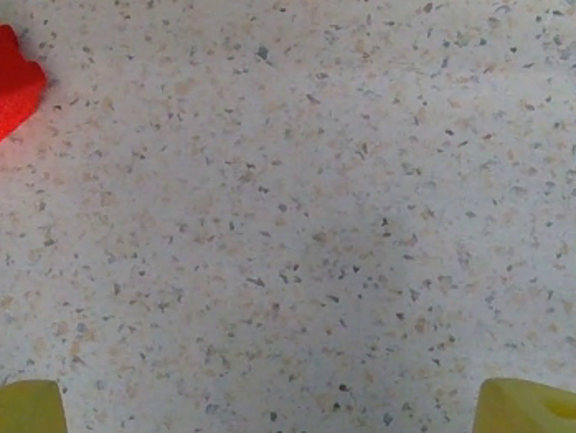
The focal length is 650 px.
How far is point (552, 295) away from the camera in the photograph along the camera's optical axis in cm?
18.1

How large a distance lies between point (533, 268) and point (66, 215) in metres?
0.14

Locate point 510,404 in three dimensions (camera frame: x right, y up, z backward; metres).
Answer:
(0.028, -0.024, -0.085)

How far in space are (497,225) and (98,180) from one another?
11.8 cm

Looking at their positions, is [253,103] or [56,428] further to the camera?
[253,103]

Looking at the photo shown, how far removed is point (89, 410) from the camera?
0.627 ft

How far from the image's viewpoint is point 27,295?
0.642 feet

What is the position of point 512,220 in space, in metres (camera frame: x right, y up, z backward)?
(0.062, -0.001, -0.183)

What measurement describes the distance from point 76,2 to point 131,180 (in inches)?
2.43

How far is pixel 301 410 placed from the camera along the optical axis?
18.5cm

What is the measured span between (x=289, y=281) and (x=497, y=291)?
5.8 cm

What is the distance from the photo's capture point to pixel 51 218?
196 millimetres

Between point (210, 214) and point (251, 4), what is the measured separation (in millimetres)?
66

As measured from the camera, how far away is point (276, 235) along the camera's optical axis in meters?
0.19

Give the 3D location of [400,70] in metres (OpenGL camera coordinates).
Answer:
(0.033, 0.043, -0.189)

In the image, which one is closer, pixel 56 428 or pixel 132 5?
pixel 56 428

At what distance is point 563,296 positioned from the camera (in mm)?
180

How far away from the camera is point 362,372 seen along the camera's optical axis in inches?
7.25

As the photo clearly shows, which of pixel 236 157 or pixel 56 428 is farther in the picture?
pixel 236 157

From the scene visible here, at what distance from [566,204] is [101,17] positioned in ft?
0.49

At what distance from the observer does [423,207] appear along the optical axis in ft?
0.61
